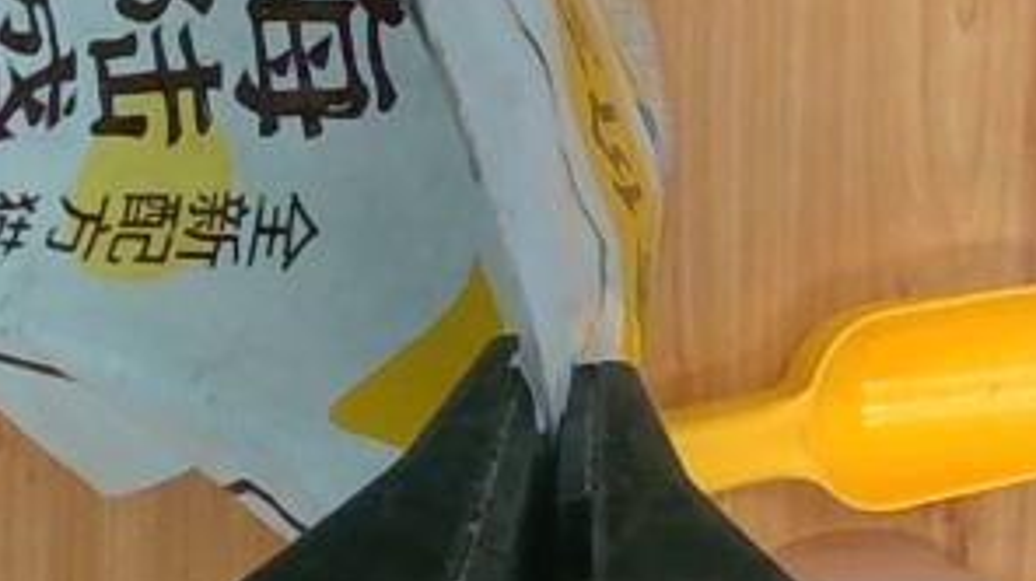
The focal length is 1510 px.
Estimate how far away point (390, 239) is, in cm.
16.3
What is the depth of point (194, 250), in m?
0.175
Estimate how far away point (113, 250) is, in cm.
18.0
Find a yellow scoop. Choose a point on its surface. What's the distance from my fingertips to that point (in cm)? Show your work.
Where the fingertips would meet: pixel (562, 384), depth ~ 14.9 cm
Yellow scoop: pixel (950, 393), depth ~ 43.7 cm
Ahead = object depth - fingertip depth = 43.7 - 14.9 = 28.8 cm
Right of the fingertips ~ 10.1 cm
Down from the fingertips ~ 3.8 cm
Straight-line distance = sqrt(ahead**2 + right**2 + down**2) = sqrt(28.8**2 + 10.1**2 + 3.8**2) = 30.8 cm
